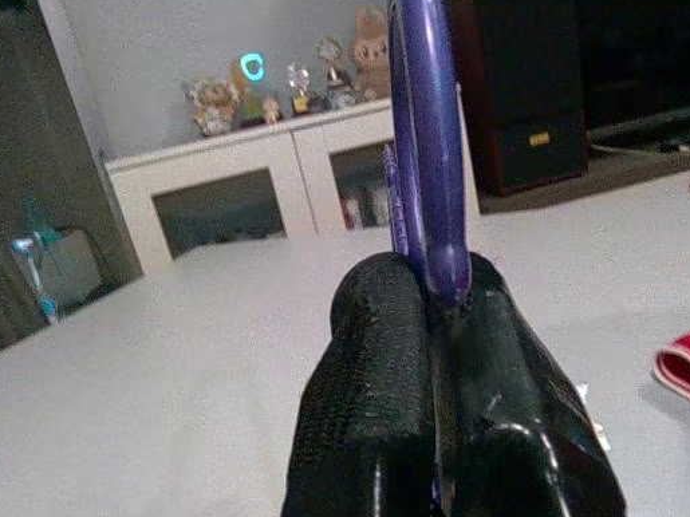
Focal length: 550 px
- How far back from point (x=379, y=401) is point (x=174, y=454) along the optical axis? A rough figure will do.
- 325 mm
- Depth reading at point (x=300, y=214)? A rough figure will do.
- 1148 mm
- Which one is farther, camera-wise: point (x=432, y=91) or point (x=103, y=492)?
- point (x=103, y=492)
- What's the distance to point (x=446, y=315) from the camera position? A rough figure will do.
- 74 mm
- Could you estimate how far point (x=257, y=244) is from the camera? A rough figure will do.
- 920 mm
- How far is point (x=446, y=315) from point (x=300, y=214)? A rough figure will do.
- 1084 mm
